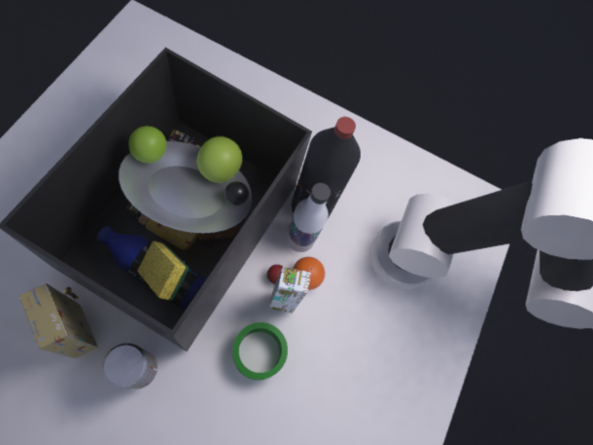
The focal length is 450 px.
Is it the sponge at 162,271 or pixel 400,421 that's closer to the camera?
the sponge at 162,271

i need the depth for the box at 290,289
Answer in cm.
71.1 cm

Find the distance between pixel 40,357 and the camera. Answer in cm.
79.3 cm

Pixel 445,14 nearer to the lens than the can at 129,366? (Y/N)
N

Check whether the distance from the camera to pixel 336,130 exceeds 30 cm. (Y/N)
Y

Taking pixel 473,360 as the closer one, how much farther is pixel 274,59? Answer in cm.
36.8 cm

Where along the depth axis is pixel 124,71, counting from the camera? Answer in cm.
102.6 cm

